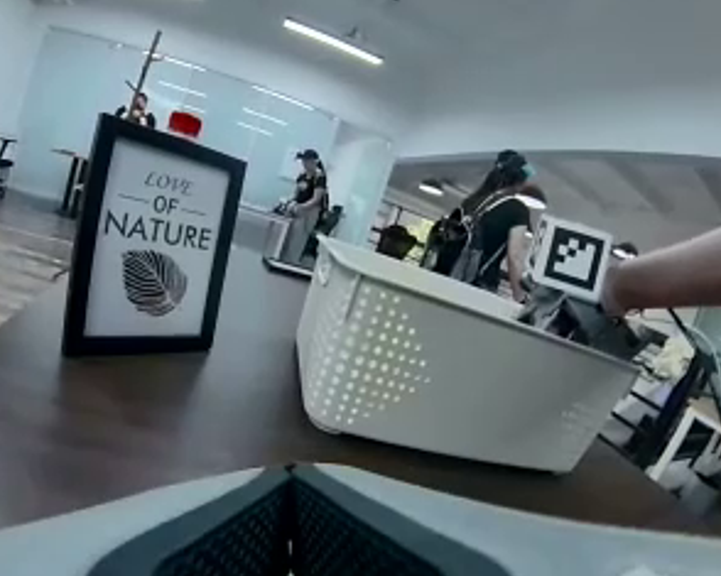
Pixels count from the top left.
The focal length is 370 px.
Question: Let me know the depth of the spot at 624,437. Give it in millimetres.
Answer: 2755 mm

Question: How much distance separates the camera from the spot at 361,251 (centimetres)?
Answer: 52.0 cm

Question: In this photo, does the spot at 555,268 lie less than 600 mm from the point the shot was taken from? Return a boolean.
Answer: true

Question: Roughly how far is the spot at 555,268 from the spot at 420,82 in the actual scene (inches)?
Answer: 227.7 in

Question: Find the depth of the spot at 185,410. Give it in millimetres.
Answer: 262 mm

